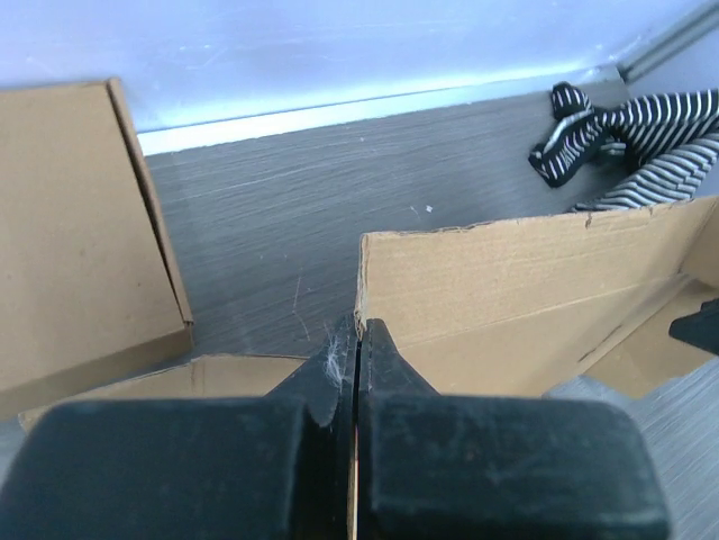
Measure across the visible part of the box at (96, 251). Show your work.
Physical size ≈ 20.5 cm
Opposite edges: (96, 82), (96, 385)
Size in pixels = 385 - 82 = 303 px
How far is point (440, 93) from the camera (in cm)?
49.2
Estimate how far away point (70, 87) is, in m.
0.290
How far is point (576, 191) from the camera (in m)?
0.535
